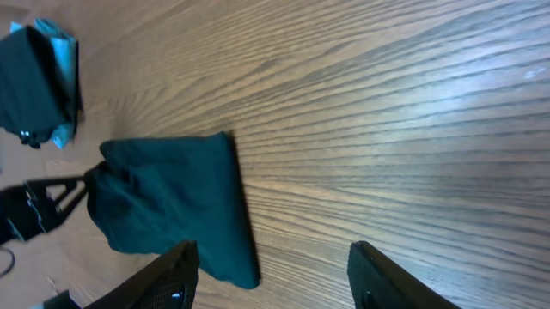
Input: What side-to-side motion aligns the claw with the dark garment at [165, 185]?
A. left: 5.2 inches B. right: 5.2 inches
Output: A
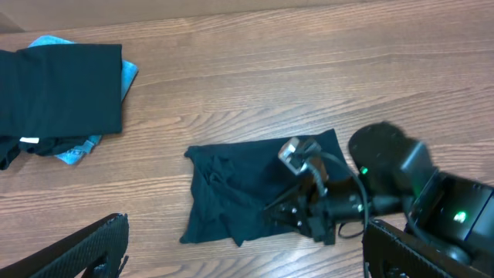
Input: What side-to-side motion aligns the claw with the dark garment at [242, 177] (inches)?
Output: left: 0.4 inches
